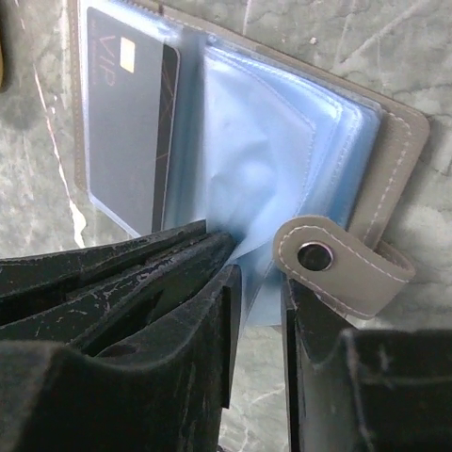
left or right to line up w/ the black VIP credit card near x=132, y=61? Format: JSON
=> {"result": "left"}
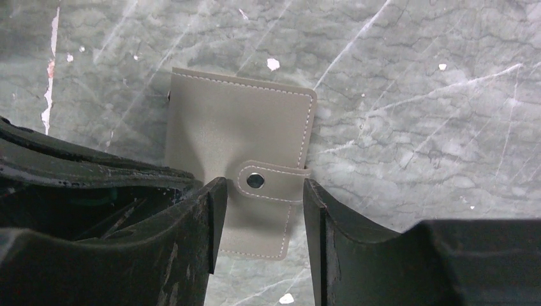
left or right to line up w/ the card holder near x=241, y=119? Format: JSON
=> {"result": "left"}
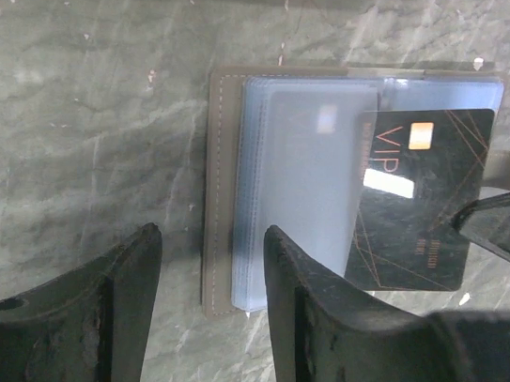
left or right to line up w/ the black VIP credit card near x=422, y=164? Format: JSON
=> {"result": "right"}
